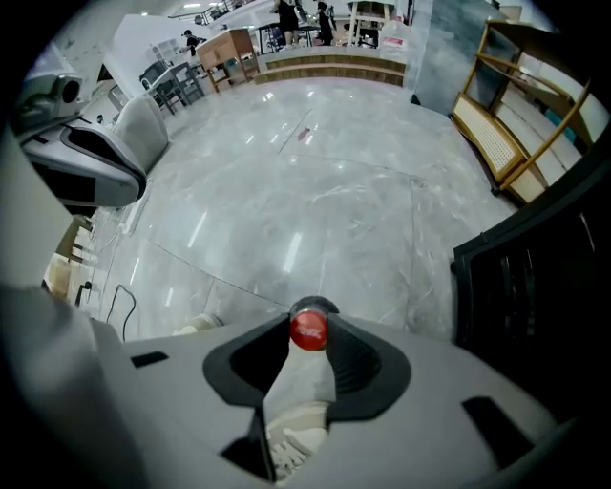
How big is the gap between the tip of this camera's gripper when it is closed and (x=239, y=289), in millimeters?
233

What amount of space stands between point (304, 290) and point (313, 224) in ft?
0.468

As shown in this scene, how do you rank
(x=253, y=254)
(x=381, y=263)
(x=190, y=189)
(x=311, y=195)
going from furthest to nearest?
(x=190, y=189) → (x=311, y=195) → (x=253, y=254) → (x=381, y=263)

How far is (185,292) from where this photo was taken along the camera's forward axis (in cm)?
29.4

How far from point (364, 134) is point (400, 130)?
0.597 ft

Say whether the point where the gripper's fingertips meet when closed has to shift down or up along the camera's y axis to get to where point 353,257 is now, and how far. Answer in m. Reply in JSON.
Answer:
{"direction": "up", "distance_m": 0.026}

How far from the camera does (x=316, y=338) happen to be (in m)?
0.095

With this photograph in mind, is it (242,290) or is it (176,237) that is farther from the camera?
(176,237)

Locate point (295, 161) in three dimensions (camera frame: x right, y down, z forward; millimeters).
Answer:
(-40, -248, 401)

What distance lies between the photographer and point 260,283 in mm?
286

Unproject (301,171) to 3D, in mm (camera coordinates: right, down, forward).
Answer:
(-21, -206, 383)

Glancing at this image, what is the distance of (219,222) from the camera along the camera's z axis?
0.353 metres

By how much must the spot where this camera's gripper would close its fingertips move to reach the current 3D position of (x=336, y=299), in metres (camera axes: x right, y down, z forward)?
(0.060, 0.051, 0.155)

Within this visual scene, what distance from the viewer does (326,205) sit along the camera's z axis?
33.3 centimetres

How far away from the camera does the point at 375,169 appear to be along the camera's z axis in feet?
1.188

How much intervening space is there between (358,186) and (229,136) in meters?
0.643

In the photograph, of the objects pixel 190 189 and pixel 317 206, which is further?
pixel 190 189

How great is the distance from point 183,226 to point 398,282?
0.594 metres

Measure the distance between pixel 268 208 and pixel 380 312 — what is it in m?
0.338

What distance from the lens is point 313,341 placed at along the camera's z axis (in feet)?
0.309

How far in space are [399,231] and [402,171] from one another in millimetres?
207

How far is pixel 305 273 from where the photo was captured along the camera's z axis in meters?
0.284

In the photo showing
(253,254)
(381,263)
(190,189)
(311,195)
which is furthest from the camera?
(190,189)

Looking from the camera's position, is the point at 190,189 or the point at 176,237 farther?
the point at 190,189

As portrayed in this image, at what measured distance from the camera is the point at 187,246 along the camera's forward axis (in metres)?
0.339

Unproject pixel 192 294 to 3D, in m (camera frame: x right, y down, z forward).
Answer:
(-0.288, 0.125, 0.291)

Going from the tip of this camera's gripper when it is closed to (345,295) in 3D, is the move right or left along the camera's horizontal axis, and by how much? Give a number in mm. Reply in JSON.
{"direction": "right", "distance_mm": 76}
